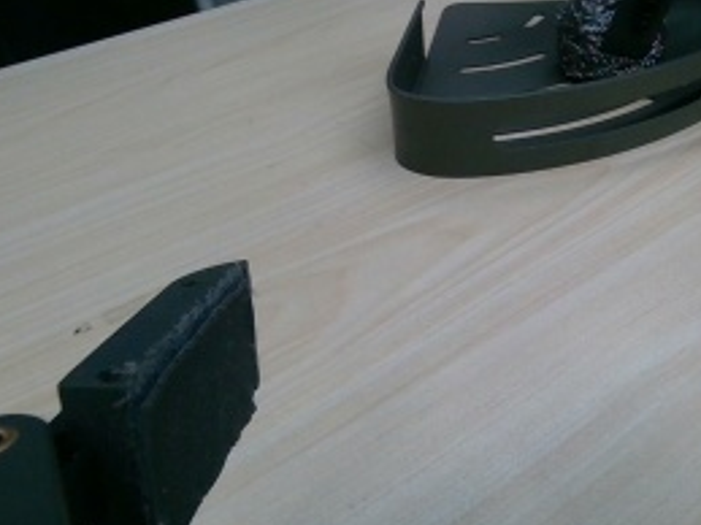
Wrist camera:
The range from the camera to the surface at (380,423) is 0.190m.
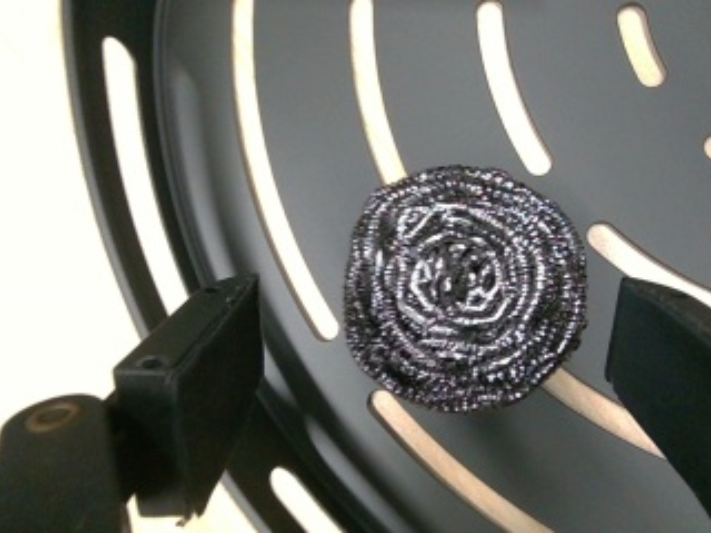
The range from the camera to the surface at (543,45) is 0.141m.
